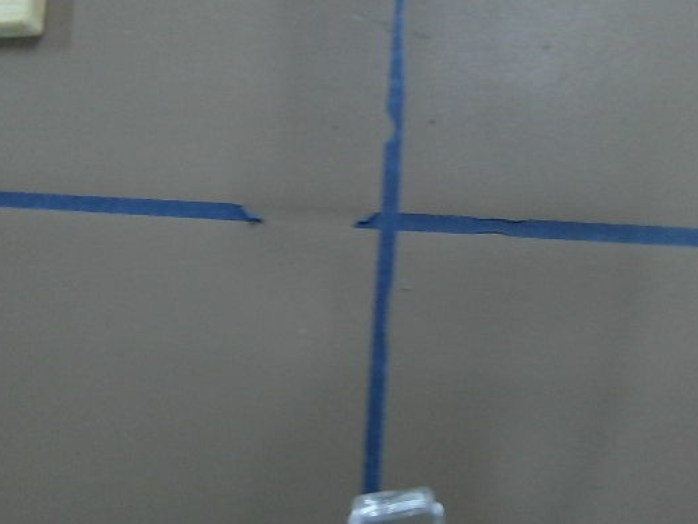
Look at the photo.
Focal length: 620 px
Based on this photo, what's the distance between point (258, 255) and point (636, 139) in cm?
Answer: Roughly 21.6 centimeters in a straight line.
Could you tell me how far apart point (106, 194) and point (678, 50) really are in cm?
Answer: About 33.3 centimeters apart.
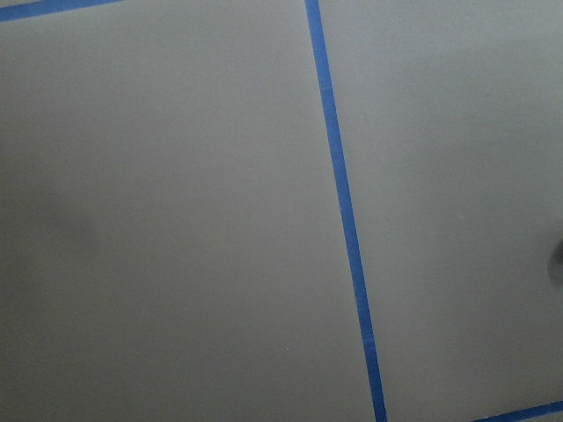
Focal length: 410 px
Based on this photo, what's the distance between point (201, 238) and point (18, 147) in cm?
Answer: Roughly 15.4 centimeters in a straight line.
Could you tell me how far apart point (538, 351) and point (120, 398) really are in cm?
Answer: About 35.4 centimeters apart.
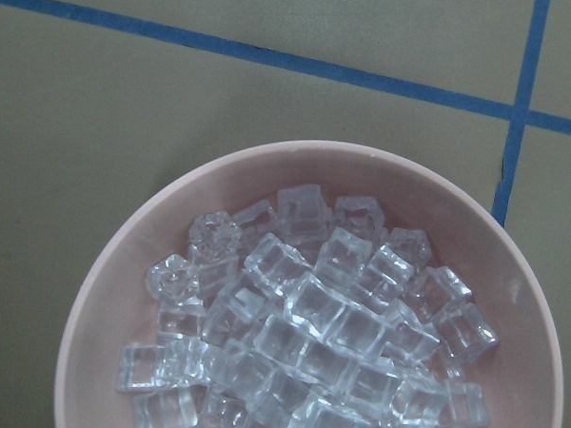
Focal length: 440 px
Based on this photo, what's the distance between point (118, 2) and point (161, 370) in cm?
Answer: Roughly 22.0 centimeters in a straight line.
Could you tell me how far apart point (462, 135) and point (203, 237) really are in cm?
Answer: About 17.4 centimeters apart.
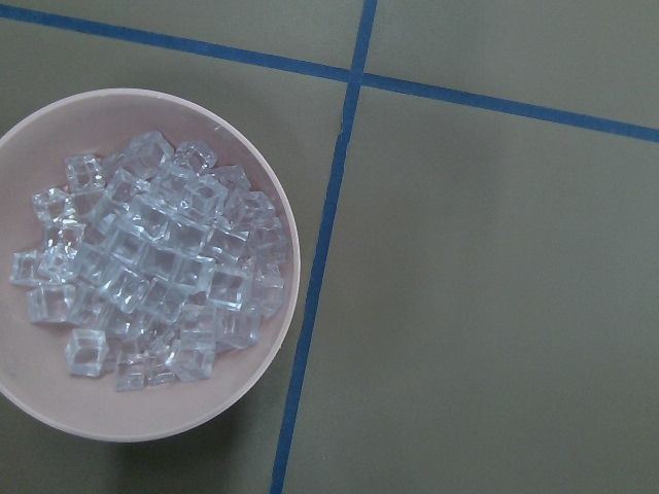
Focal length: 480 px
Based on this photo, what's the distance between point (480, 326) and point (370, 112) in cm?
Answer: Roughly 18.7 centimeters in a straight line.
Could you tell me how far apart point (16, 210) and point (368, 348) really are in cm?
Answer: About 26.1 centimeters apart.
